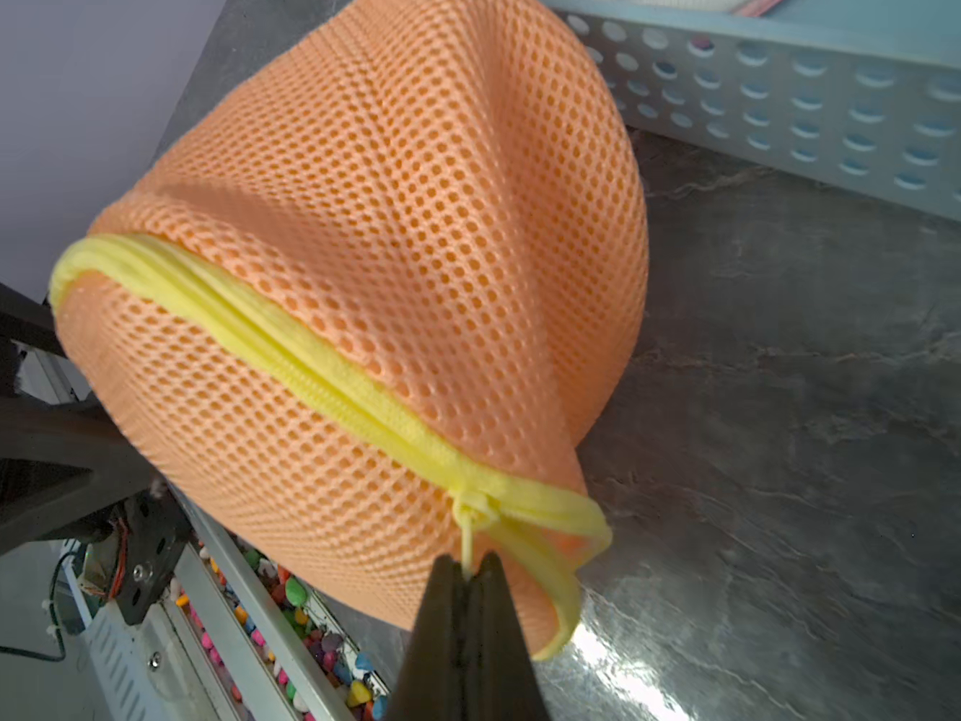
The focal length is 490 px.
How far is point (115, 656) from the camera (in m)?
0.327
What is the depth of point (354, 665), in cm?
24.9
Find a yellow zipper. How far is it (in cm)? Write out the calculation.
Pixel: (501, 504)
Edge pixels: (92, 236), (578, 590)
Size in the image = √((578 - 92)² + (590 - 236)²) = 601 px
Real size ≈ 11.6 cm
Depth = focal length × real size / size in the image = 490 × 11.6 / 601 = 9.5 cm
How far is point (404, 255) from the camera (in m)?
0.097
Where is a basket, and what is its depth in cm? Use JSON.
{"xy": [938, 80], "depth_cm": 10.9}
